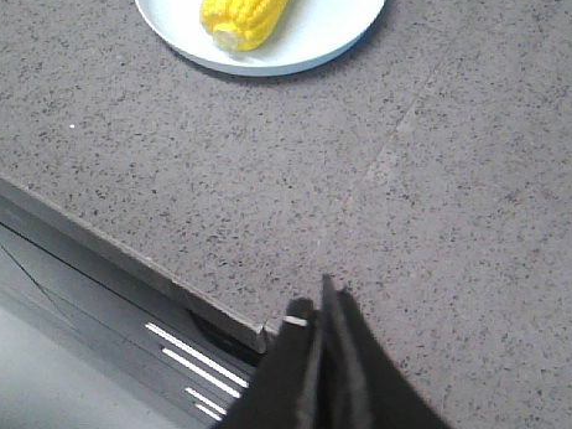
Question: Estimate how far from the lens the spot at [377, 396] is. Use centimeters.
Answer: approx. 8.0 cm

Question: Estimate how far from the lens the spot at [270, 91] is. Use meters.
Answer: approx. 0.405 m

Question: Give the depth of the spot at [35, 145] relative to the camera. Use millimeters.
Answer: approx. 383 mm

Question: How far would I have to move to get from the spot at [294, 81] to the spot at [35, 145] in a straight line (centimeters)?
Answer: approx. 16.9 cm

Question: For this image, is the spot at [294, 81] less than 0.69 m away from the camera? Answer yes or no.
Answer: yes

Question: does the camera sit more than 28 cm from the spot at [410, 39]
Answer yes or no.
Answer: yes

